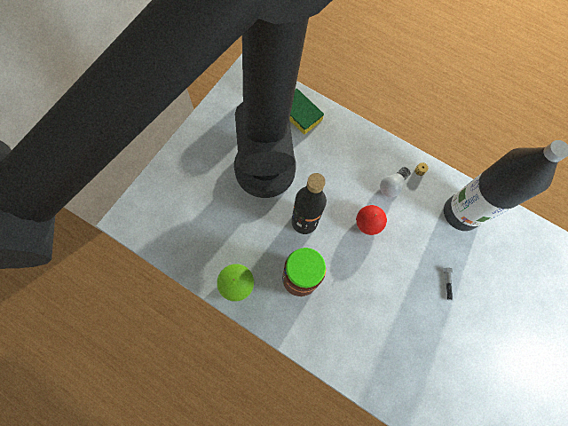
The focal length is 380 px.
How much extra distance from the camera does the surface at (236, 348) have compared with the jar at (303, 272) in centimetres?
65.3 cm.
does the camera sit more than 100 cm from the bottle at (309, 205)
No.
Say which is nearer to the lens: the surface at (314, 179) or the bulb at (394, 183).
The surface at (314, 179).
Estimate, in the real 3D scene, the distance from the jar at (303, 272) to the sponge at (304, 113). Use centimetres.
41.8 cm.
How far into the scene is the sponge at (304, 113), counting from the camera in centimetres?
90.9 cm.
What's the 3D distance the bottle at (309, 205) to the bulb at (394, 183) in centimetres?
25.1 cm.
